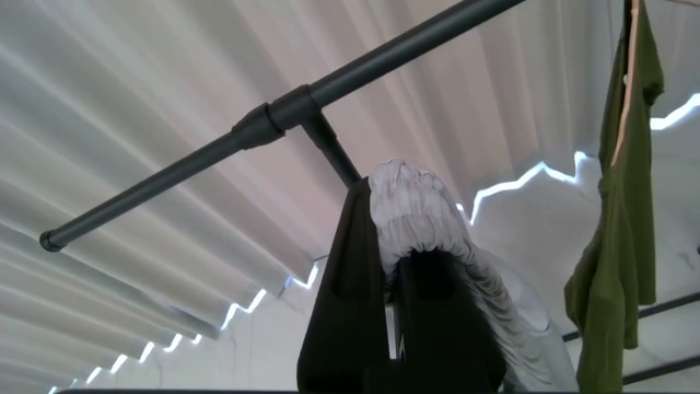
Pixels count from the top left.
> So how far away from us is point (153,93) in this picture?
approx. 98.4 centimetres
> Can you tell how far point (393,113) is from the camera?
approx. 119.2 centimetres
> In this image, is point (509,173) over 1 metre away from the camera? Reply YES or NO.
YES
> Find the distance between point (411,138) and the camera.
approx. 127.8 centimetres
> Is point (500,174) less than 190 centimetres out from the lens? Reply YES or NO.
YES
